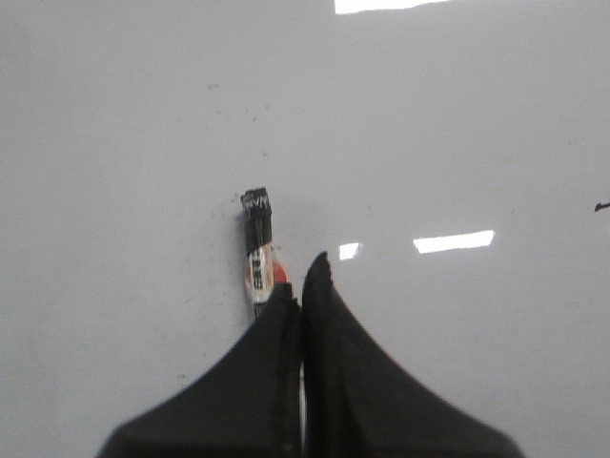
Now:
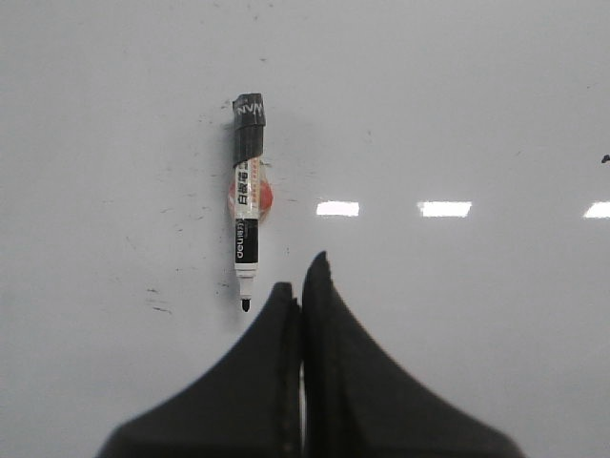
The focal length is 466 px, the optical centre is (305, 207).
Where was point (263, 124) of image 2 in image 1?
[270, 213]
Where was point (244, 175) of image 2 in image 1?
[257, 262]
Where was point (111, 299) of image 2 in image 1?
[145, 389]
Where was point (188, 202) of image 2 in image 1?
[208, 290]
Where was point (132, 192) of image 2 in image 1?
[157, 286]
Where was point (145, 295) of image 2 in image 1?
[176, 382]
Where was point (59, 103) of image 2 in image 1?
[88, 213]
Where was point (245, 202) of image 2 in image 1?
[261, 287]
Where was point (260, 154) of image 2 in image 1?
[270, 240]
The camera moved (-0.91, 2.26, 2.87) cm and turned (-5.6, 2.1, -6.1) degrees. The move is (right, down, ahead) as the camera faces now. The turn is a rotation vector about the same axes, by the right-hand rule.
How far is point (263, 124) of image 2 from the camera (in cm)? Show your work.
In image 1: (270, 213)
Lens distortion: small
With the camera's turn undone = (270, 213) rotated by (5.6, -2.1, 6.1) degrees = (255, 163)
Shift in y = 163 − 124 = 39 px
Pixels from centre = 163 − 207 = -44 px
Depth = (focal length × move down − pixels from centre × move ahead) ÷ shift = (466 × 2.26 − (-44) × 2.87) ÷ 39 = (1053.16 − (-126.28)) ÷ 39 = 1179.44 ÷ 39 = 30.2 cm
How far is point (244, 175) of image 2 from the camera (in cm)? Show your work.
In image 1: (257, 262)
Lens distortion: small
With the camera's turn undone = (257, 262) rotated by (5.6, -2.1, 6.1) degrees = (237, 210)
Shift in y = 210 − 175 = 35 px
Pixels from centre = 210 − 207 = 3 px
Depth = (focal length × move down − pixels from centre × move ahead) ÷ shift = (466 × 2.26 − 3 × 2.87) ÷ 35 = (1053.16 − 8.61) ÷ 35 = 1044.55 ÷ 35 = 29.8 cm
